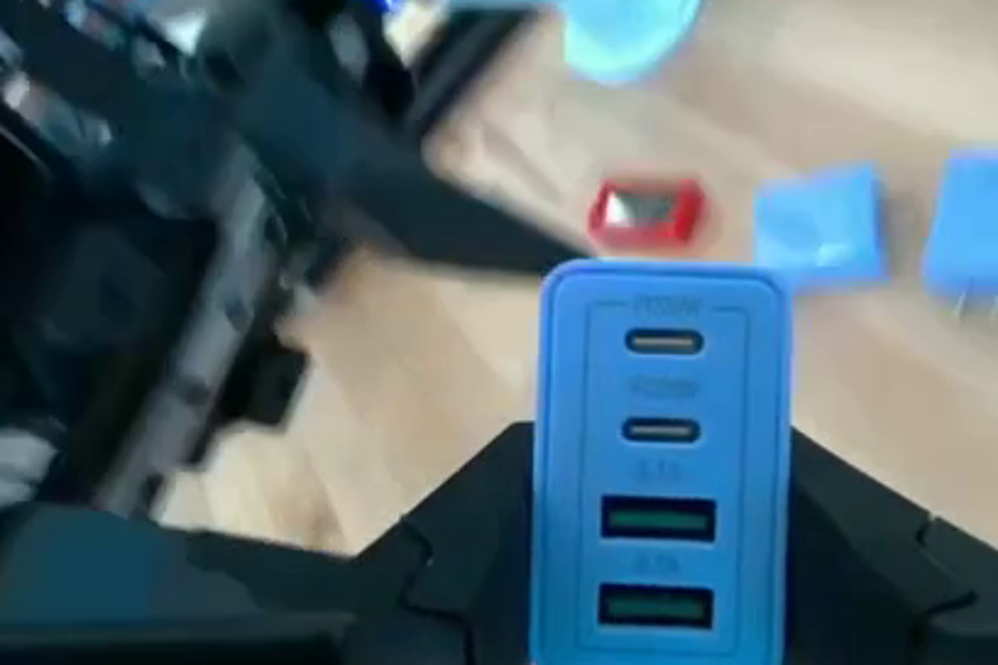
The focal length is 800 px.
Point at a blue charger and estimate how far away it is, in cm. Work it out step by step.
Pixel: (666, 336)
Edges: (534, 471), (788, 478)
Apparent span = √((788 - 534)² + (478 - 471)²) = 254 px
True span ≈ 2.8 cm
Depth = focal length × true span / apparent span = 800 × 2.8 / 254 = 8.8 cm
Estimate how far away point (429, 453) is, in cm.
47.8
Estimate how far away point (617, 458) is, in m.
0.09
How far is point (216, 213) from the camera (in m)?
0.17
